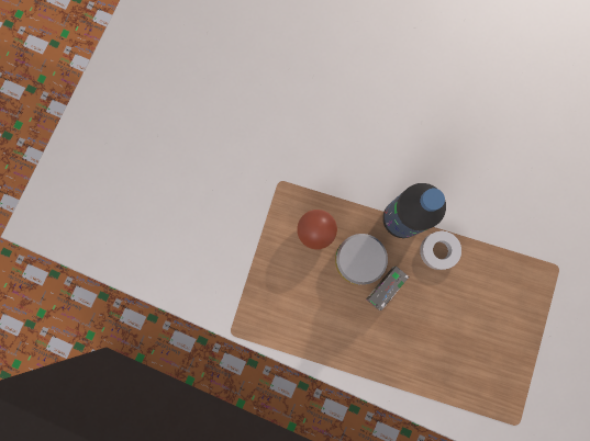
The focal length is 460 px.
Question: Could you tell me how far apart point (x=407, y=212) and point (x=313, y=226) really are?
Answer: 14.8 cm

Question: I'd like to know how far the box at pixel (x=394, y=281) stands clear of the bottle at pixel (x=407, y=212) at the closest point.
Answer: 5.2 cm

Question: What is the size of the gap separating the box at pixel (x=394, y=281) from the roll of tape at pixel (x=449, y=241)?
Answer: 4.3 cm

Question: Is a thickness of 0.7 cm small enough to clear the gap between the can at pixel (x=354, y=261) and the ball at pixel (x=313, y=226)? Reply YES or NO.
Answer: YES

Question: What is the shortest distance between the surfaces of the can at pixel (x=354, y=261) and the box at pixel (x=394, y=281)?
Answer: 0.8 cm

